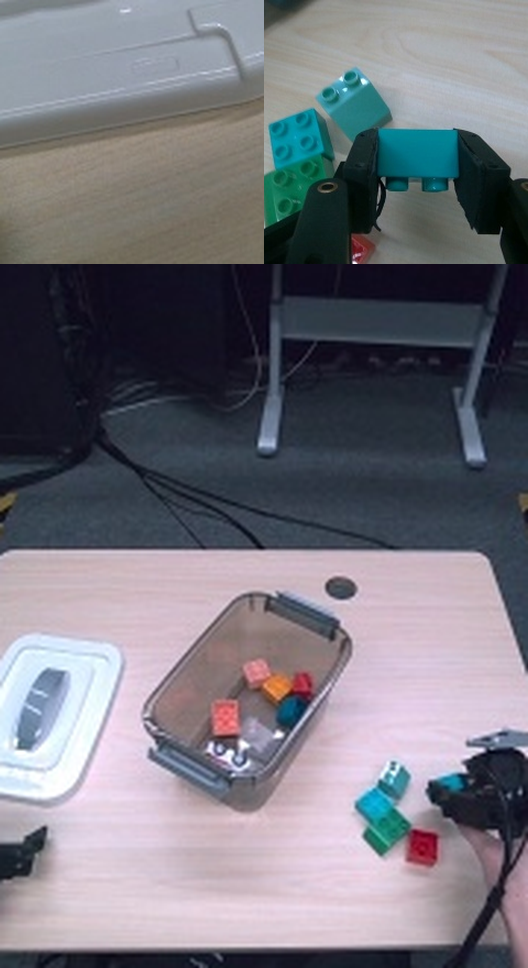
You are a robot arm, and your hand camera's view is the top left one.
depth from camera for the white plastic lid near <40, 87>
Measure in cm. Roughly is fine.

11

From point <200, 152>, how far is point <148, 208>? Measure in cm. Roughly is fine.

2

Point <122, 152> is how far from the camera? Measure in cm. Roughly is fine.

11

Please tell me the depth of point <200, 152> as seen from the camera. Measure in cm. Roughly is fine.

11

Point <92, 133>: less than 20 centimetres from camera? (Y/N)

Y

